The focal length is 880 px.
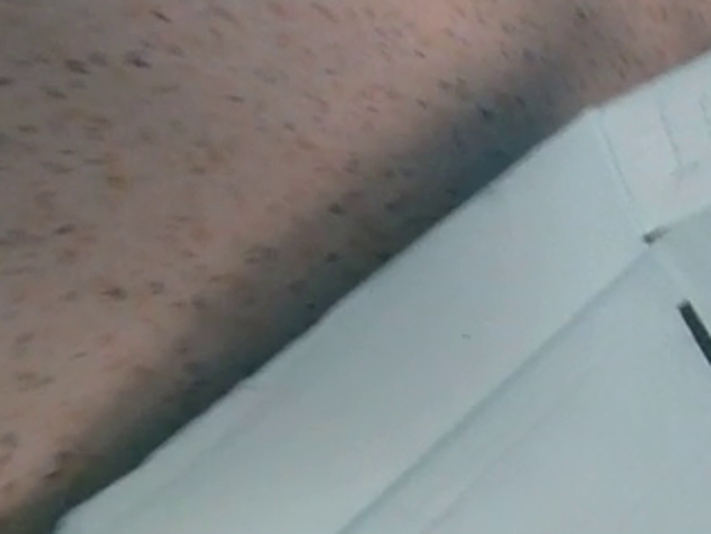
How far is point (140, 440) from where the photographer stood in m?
0.162

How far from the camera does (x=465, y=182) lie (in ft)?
0.722

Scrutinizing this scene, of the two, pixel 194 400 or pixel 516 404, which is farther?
pixel 516 404

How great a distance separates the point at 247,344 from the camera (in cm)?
17.8

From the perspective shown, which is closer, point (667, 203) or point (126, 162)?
point (126, 162)

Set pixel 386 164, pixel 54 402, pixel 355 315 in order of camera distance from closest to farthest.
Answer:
pixel 54 402 → pixel 355 315 → pixel 386 164

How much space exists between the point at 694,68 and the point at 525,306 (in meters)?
0.067

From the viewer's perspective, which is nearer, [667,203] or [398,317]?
[398,317]

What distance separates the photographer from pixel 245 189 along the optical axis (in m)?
0.183

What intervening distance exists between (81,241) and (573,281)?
108mm

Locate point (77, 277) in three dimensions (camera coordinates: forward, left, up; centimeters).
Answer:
(16.0, 5.1, -0.2)

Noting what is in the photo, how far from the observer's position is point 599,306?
206 millimetres

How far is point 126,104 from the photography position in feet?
0.560

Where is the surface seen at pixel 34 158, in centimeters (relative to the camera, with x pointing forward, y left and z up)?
(15.9, 5.9, 2.0)

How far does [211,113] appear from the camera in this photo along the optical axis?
0.594 feet

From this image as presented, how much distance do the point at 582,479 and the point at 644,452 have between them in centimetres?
2.0

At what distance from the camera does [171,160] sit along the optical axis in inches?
6.86

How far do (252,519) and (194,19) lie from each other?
0.334 feet

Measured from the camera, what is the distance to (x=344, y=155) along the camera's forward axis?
19.9cm

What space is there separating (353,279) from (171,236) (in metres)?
0.044

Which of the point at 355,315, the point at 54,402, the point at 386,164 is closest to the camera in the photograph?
the point at 54,402

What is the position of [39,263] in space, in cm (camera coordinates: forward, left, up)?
(15.6, 5.7, 0.1)

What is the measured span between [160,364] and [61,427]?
0.022 metres
